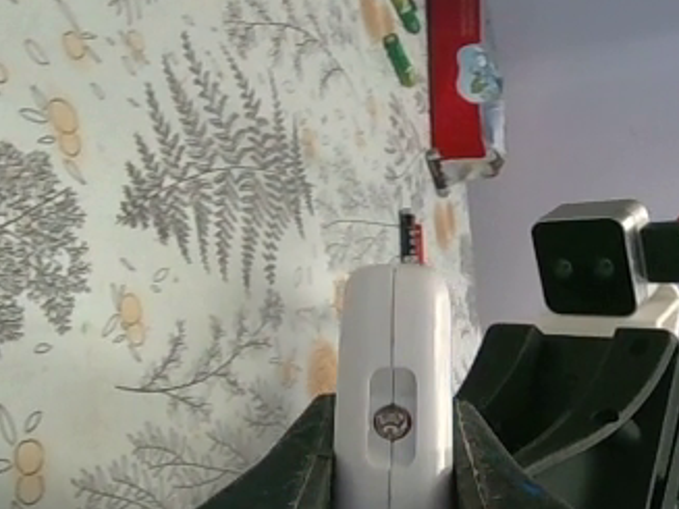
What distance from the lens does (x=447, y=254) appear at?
2.137 feet

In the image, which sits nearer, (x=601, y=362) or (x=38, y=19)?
(x=38, y=19)

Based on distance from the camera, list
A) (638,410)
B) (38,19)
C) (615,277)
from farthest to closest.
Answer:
(615,277), (638,410), (38,19)

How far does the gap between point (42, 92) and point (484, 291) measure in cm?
60.3

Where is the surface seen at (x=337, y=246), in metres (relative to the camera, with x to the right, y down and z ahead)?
(0.000, -0.004, 0.430)

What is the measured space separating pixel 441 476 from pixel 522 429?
7.56 inches

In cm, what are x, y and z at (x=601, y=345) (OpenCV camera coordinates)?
(9.5, 3.3, 28.6)

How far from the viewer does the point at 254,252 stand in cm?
34.0

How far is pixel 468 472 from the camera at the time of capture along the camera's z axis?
102 millimetres

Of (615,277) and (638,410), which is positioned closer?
(638,410)

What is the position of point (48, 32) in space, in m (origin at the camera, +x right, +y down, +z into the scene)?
(-0.081, -0.062, 0.241)

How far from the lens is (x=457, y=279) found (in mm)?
682

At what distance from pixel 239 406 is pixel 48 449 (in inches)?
4.06

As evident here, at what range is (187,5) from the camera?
0.32 meters

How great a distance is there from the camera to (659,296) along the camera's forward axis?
314mm

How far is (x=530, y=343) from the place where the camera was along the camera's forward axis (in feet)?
0.97

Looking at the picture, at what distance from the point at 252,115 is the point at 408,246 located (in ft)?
0.67

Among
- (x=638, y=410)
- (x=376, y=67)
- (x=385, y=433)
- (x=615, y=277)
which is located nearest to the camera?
(x=385, y=433)

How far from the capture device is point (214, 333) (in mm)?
302

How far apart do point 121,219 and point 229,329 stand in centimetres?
7.0

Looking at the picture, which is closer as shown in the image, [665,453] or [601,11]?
[665,453]

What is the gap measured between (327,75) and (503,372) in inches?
8.62

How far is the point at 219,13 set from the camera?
13.37 inches
